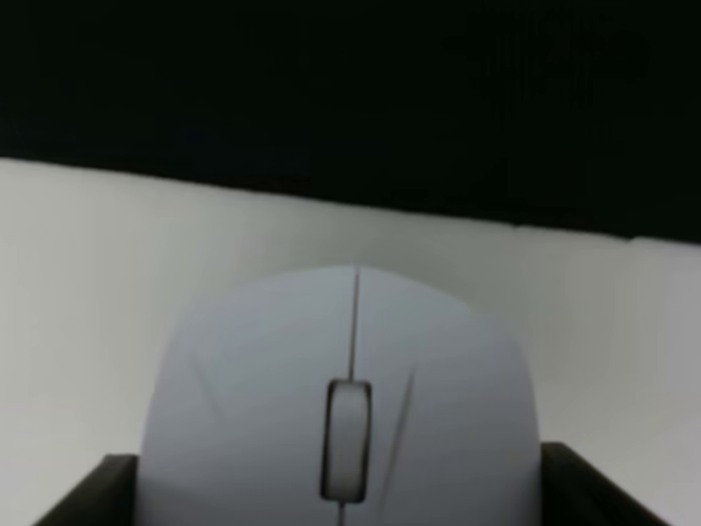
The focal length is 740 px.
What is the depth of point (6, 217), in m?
0.175
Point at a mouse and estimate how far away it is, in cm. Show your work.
Position in the image: (342, 440)
Endpoints: (146, 427), (537, 427)
Span in the image = 537 − 146 = 391 px
Physical span ≈ 5.6 cm
Distance = focal length × physical span ÷ span in the image = 740 × 5.6 ÷ 391 = 10.6 cm
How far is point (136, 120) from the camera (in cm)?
16.8
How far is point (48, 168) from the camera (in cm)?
17.3
